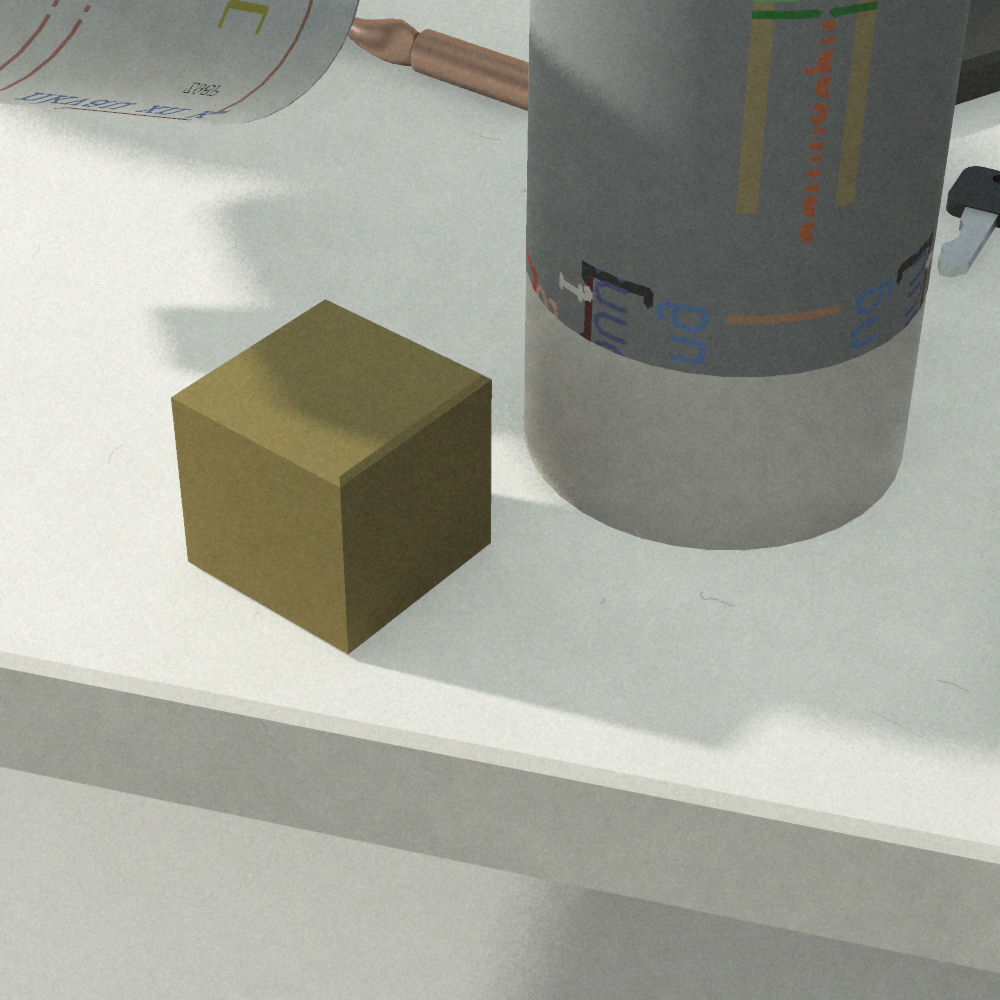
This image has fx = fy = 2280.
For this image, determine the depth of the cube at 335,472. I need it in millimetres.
380
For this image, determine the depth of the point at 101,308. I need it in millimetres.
489
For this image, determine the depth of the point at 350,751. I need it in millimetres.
393
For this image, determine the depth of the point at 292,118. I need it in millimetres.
554
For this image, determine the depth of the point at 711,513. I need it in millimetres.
422
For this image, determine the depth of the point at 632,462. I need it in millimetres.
420
